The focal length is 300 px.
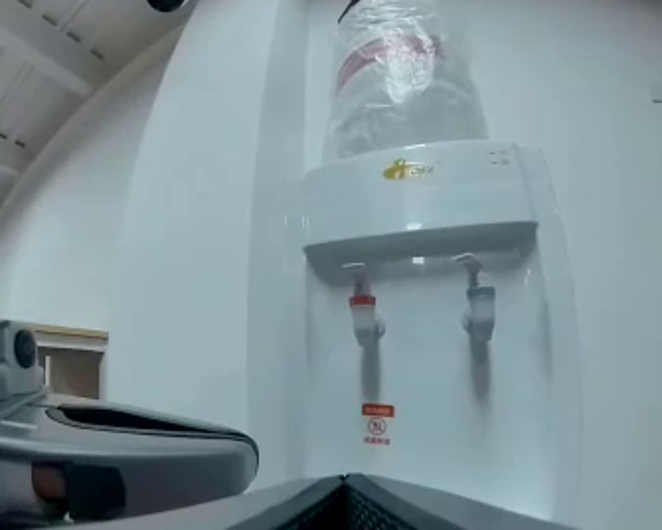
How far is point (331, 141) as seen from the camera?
1.604 feet

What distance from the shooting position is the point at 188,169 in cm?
79.2

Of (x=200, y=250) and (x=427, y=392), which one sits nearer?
(x=427, y=392)

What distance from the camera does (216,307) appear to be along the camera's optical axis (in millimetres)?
603

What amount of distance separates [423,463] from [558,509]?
0.140m

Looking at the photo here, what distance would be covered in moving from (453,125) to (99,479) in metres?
0.485

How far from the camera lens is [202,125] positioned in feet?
2.756

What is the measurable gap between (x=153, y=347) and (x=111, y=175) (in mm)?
1065

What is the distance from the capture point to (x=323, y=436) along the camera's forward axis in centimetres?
28.2

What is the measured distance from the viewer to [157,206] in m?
0.802

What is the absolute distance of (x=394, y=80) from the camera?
41.6 cm

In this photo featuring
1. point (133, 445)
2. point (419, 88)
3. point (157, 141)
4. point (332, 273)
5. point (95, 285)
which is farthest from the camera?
point (95, 285)

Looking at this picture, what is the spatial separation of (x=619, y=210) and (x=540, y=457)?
51.3 cm

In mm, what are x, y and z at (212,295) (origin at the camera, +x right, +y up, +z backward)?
(-253, -59, -617)

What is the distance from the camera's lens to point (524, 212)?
260mm

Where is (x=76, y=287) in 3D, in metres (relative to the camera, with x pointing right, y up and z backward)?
(-1.150, -0.047, -1.138)

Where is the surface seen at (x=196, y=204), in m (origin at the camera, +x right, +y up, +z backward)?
(-0.332, 0.158, -0.729)

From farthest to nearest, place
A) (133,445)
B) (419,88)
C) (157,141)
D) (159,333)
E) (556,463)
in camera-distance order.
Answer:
(157,141) > (159,333) > (419,88) > (556,463) > (133,445)

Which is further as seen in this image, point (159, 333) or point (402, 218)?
point (159, 333)

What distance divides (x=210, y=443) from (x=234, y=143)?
2.579ft

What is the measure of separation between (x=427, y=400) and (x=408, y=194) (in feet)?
0.693

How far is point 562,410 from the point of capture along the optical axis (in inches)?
7.83

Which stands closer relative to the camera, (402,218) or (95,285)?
(402,218)
